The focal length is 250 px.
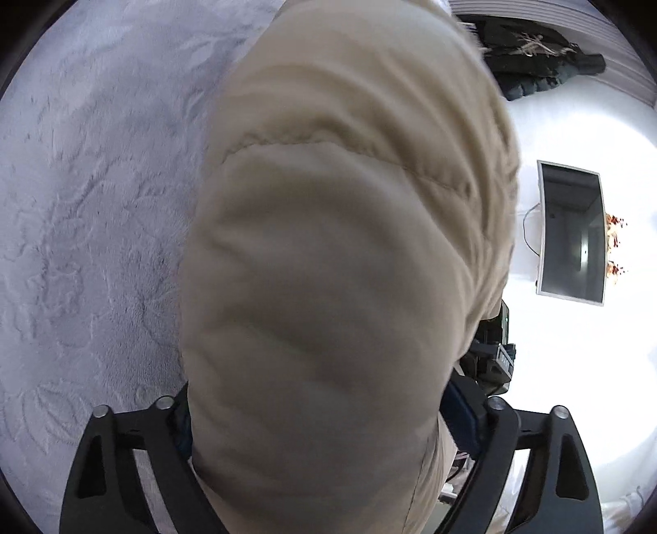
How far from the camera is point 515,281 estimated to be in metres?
1.064

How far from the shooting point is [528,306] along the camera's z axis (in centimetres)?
100.6

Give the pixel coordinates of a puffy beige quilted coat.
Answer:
(328, 267)

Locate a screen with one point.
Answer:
[570,229]

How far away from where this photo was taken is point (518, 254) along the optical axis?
1.063 m

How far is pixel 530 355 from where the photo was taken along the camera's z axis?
3.170ft

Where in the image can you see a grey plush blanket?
(82, 205)

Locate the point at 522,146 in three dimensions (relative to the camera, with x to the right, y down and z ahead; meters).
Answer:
(1.113, -0.770, 0.983)

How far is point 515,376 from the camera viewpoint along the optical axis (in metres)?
1.004

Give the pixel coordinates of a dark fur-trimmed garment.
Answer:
[534, 54]

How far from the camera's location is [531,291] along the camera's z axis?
3.296ft

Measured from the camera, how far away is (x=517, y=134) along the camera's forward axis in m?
0.997

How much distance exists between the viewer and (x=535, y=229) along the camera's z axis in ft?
3.224
